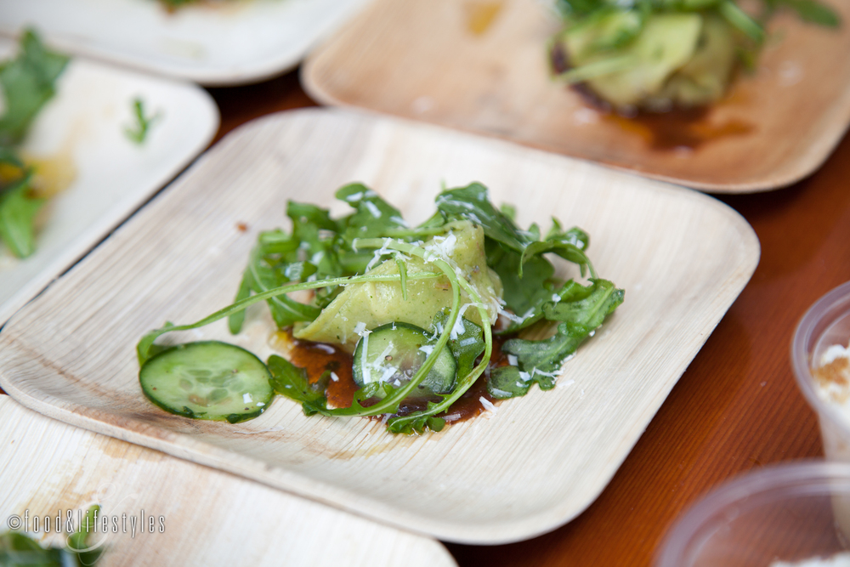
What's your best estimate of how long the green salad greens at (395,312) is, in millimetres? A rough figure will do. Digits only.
141
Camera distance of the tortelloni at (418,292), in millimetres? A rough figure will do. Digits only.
275
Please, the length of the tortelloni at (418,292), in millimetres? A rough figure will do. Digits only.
60
